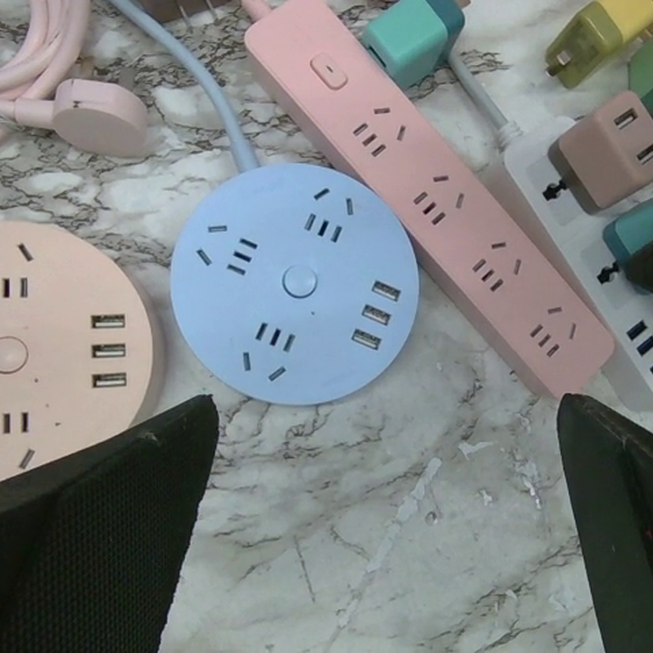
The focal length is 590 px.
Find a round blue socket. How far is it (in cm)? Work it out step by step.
Position in the image: (293, 261)
Endpoints: (172, 284), (418, 284)
Apparent span = 418 - 172 = 246 px
True span ~ 10.6 cm
Distance from the camera = focal length * true span / apparent span = 590 * 10.6 / 246 = 25.4 cm
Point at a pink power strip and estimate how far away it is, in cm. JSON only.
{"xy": [361, 121], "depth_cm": 27.3}
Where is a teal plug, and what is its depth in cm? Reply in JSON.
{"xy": [408, 37], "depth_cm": 27.1}
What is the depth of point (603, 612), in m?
0.12
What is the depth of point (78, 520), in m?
0.09
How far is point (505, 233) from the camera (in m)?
0.29
